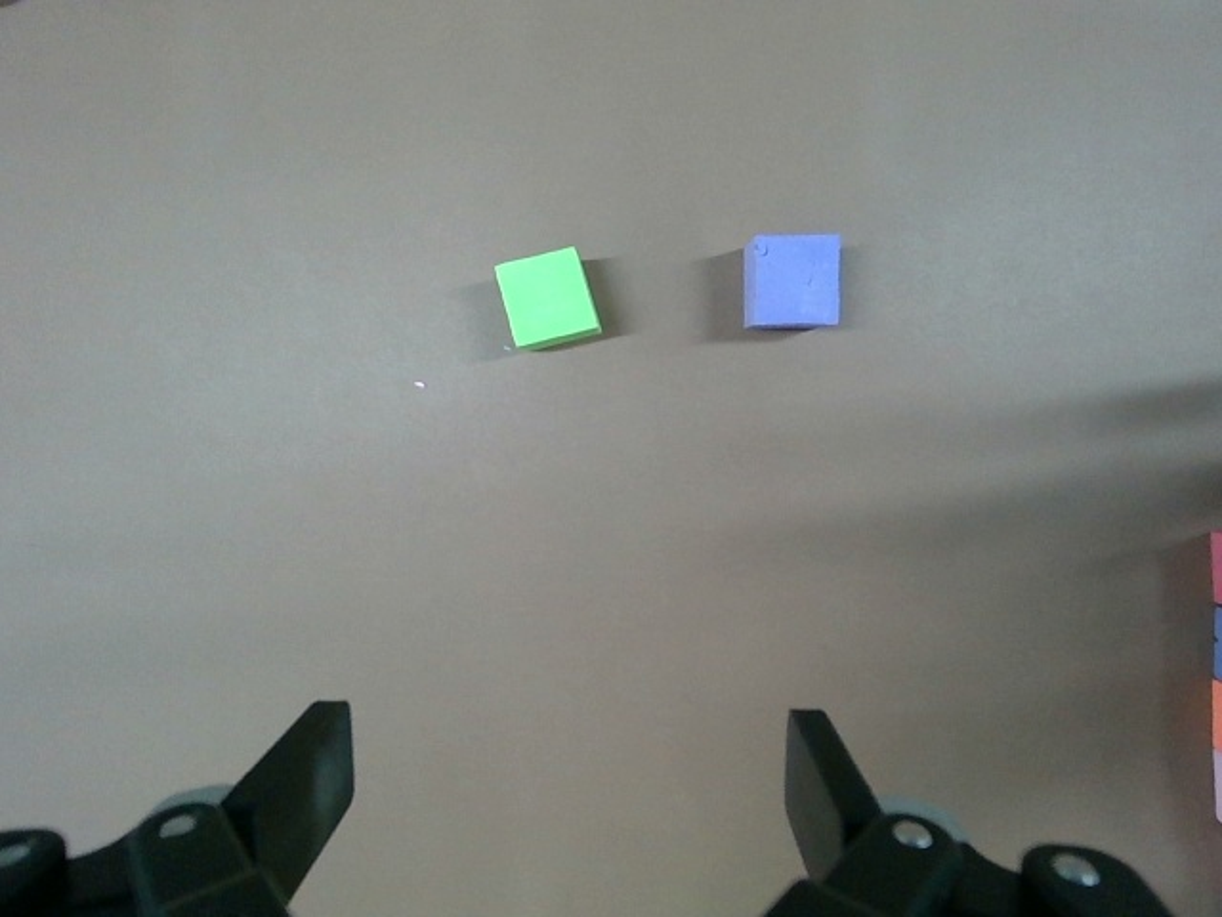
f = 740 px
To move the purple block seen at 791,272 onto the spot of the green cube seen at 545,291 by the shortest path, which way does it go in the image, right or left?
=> Left
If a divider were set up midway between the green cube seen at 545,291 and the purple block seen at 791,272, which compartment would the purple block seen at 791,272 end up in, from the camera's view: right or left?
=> Right
